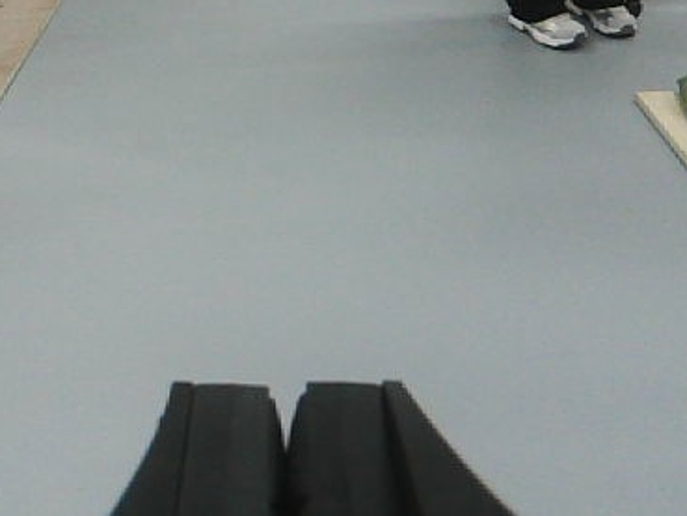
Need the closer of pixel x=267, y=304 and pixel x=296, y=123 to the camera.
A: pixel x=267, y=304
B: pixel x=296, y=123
A
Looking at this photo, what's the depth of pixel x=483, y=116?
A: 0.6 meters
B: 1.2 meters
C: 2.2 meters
C
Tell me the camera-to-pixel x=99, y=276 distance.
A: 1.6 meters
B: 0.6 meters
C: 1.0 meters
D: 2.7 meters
A
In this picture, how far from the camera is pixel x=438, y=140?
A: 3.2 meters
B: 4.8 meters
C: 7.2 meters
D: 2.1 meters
D
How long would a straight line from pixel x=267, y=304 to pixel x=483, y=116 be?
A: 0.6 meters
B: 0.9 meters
B
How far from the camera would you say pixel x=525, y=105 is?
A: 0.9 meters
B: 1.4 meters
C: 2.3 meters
C
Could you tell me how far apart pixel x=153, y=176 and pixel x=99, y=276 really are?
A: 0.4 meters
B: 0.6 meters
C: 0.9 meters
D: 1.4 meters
A
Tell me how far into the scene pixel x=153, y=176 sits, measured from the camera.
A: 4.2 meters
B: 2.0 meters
B
